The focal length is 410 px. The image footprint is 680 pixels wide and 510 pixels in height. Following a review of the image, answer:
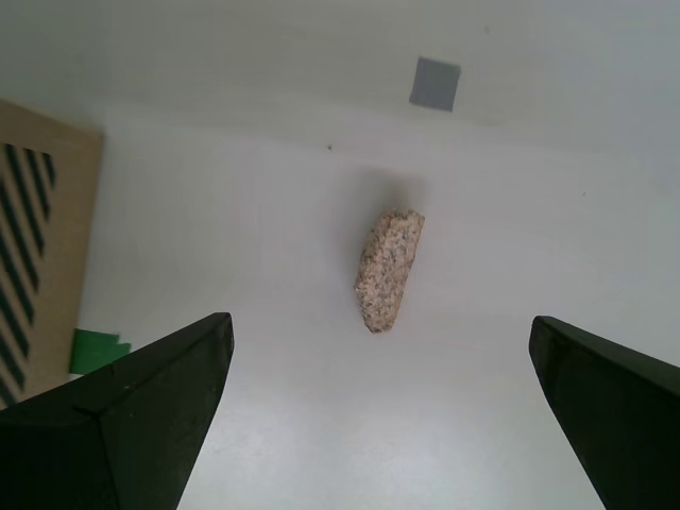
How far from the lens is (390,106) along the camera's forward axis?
0.756 ft

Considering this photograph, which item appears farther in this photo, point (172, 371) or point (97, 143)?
point (97, 143)

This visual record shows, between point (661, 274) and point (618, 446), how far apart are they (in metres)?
0.225

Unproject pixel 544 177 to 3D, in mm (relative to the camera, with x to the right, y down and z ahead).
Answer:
(115, -46, 240)

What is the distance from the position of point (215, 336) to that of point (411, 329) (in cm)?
16.6

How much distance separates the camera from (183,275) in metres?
0.232

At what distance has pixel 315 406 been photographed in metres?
0.244

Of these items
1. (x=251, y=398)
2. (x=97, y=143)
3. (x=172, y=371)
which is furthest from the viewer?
(x=251, y=398)

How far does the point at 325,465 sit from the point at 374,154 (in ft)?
0.612

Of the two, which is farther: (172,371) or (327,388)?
(327,388)

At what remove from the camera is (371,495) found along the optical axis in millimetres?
252

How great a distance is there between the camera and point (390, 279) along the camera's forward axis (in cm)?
20.8

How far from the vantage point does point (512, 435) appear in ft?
0.835

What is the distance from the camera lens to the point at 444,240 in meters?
0.240

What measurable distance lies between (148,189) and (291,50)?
10.9cm

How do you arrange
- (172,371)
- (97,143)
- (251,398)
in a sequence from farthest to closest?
(251,398) → (97,143) → (172,371)

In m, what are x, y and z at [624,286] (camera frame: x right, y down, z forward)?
(0.169, 0.018, 0.249)

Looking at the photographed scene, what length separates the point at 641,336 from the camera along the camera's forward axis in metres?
0.253

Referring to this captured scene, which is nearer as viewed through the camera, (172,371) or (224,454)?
(172,371)

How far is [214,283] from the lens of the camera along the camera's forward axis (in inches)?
9.18

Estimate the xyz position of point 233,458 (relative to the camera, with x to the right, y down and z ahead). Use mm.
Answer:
(-68, 119, 244)

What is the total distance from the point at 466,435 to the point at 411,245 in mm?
130
